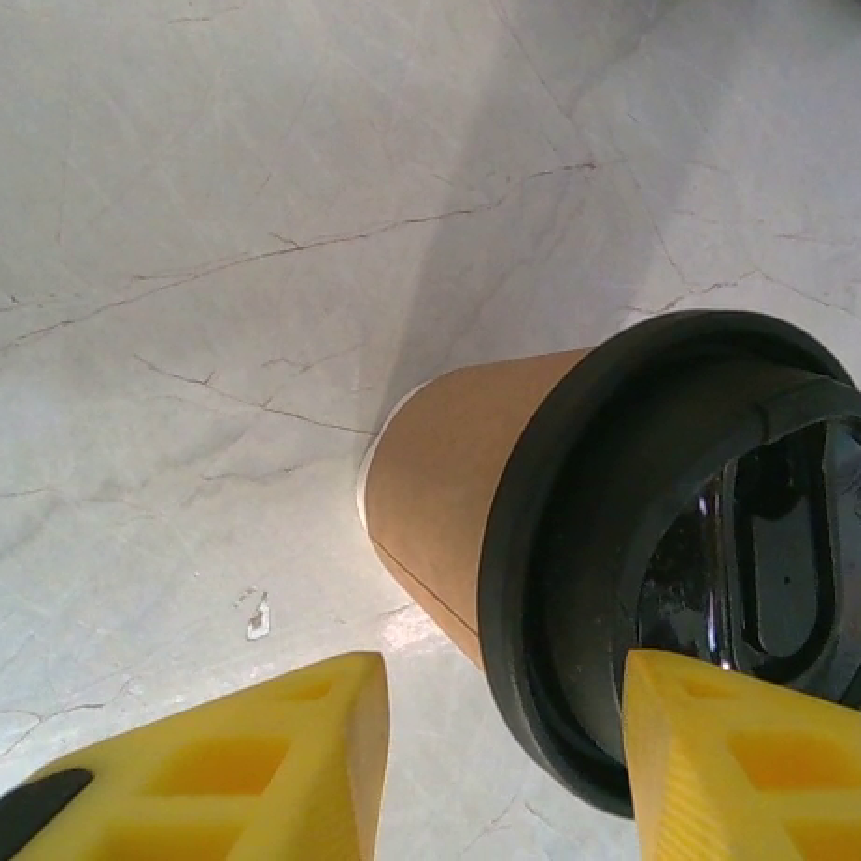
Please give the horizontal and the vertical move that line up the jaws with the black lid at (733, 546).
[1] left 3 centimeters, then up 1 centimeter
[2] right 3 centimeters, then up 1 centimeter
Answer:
2
